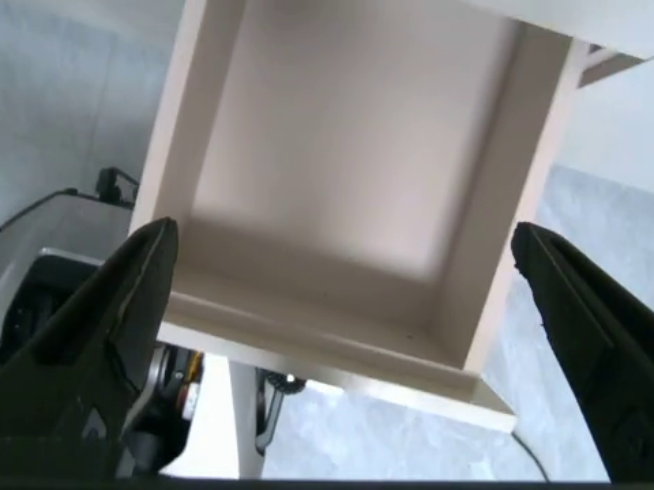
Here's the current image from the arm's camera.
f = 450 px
### The spot at pixel [371, 71] or the spot at pixel [108, 63], farther from camera?
the spot at pixel [108, 63]

### how far away is the spot at pixel [506, 154] from the camera in this shot
Answer in centimeters.
roughly 46.9 cm

### the spot at pixel [12, 79] vs the spot at pixel [346, 177], which is further away
the spot at pixel [12, 79]

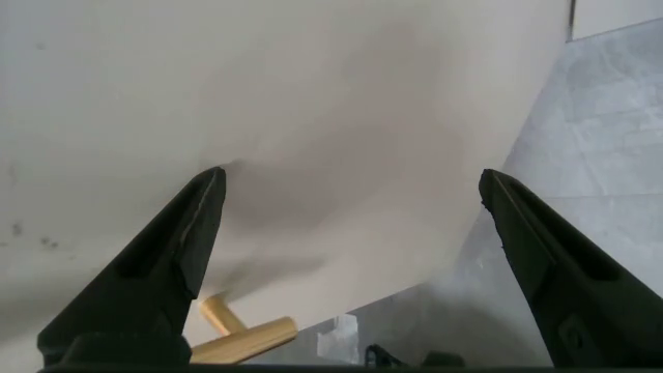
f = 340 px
### how far away is the spot at pixel [474, 294] from the camera in this shot
Answer in centimeters.
roughly 61.8 cm

### the spot at pixel [482, 298] vs the spot at pixel [645, 269], which is further away
the spot at pixel [482, 298]

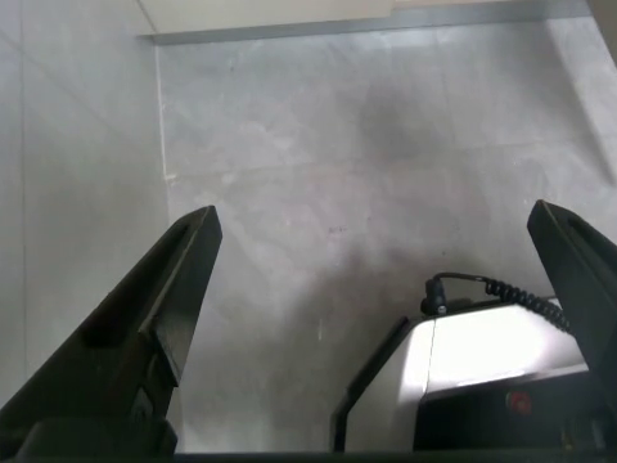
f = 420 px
### how far away is the spot at pixel [581, 100] from the camera in this shot
Answer in centimeters.
roughly 80.9 cm

### the spot at pixel [1, 26] vs the spot at pixel [429, 286], which is further away
the spot at pixel [429, 286]

